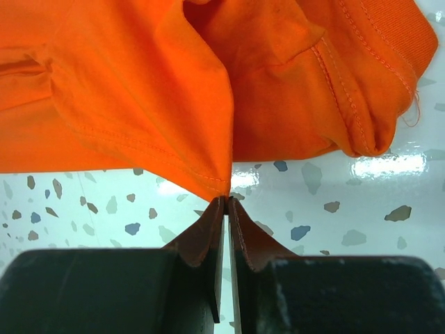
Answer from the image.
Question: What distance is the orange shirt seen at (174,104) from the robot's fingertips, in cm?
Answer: 6.8

